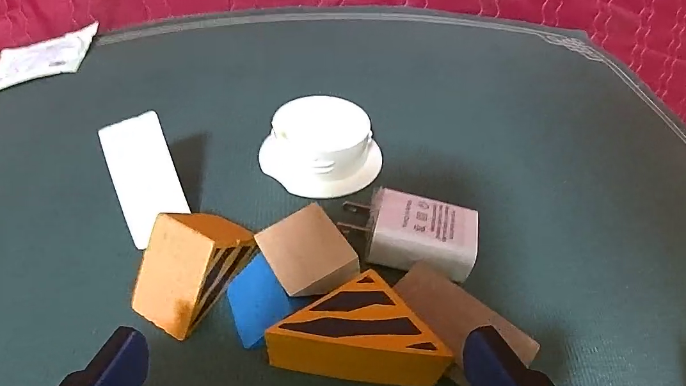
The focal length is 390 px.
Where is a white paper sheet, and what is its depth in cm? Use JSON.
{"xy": [137, 154], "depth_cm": 17.1}
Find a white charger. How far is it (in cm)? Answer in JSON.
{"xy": [407, 229], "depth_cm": 15.1}
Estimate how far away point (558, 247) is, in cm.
17.0
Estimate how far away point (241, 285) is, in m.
0.15
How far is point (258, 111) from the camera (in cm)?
25.1
